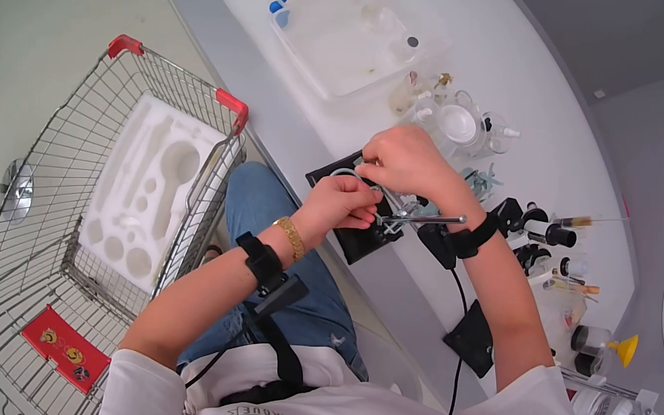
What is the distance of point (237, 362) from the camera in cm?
34.2

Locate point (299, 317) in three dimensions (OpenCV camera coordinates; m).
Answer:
(-0.052, 0.173, 0.456)

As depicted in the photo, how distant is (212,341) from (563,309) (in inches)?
39.68

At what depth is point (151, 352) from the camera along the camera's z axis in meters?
0.25

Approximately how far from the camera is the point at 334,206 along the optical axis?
1.271ft

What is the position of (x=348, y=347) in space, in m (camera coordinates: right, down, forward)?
(0.023, 0.210, 0.423)

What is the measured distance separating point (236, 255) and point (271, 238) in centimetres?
4.7

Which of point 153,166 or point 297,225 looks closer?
point 297,225

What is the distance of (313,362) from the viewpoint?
366 mm

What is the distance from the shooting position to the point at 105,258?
644 millimetres

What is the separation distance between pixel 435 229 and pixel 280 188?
1.194ft

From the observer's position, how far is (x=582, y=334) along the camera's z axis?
77.2cm

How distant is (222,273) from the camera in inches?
12.47

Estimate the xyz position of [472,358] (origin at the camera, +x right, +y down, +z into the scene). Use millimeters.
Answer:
(355, 388, 648)

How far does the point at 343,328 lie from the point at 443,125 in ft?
1.39

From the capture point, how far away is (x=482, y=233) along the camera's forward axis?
0.34 meters

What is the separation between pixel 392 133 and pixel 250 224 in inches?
13.70

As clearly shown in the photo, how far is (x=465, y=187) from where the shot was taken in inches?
13.82

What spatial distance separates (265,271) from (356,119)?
39.9cm
